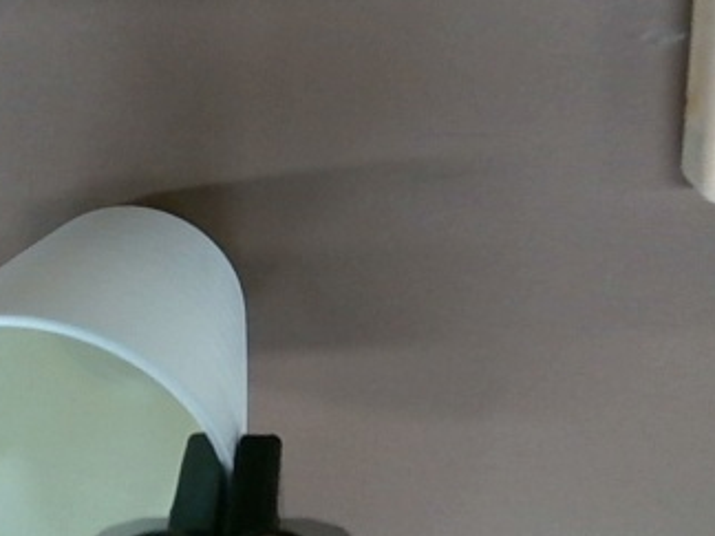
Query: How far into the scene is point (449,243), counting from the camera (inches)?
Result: That's 8.6 in.
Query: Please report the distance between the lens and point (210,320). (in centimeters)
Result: 17.7 cm.
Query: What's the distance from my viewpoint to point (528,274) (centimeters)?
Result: It's about 22.1 cm away.
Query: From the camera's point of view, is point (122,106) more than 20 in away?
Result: No
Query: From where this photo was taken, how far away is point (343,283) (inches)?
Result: Somewhere near 8.8 in.
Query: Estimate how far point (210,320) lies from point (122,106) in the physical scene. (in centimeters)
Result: Just about 6.1 cm.
